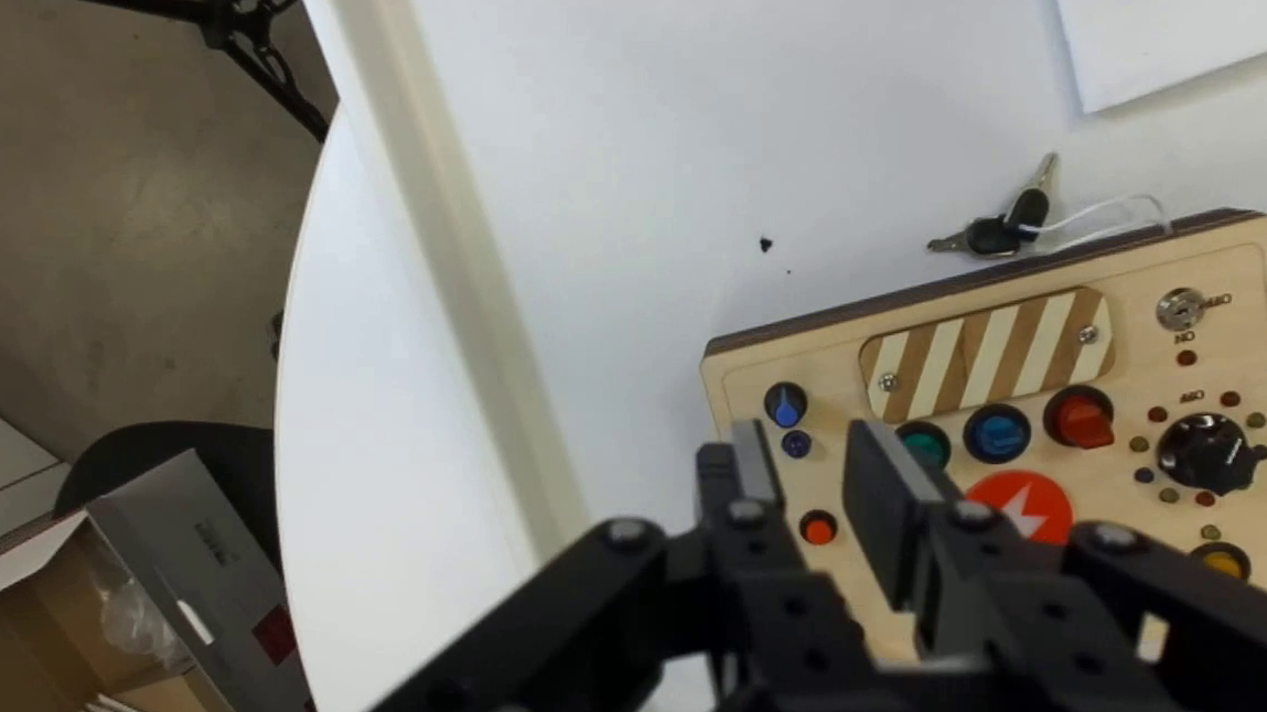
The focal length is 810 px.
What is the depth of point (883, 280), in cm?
31.3
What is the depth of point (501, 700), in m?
0.09
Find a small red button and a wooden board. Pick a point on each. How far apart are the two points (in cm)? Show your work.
Small red button: at (1080, 421), depth ~ 27.8 cm
Wooden board: at (1222, 259), depth ~ 26.6 cm
Difference across the image ~ 6.7 cm
Depth difference = 27.8 - 26.6 = 1.2 cm
Total distance = sqrt(difference across the image**2 + depth difference**2) = sqrt(6.7**2 + 1.2**2) = 6.8 cm
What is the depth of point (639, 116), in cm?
31.0
